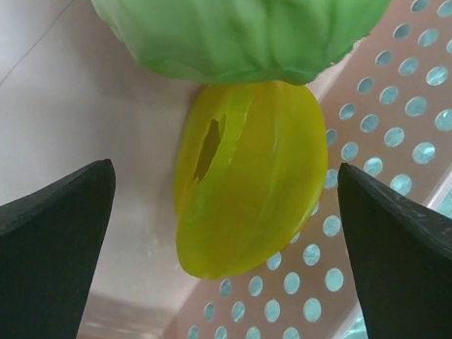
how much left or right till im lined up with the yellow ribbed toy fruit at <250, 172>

Right 0.9 cm.

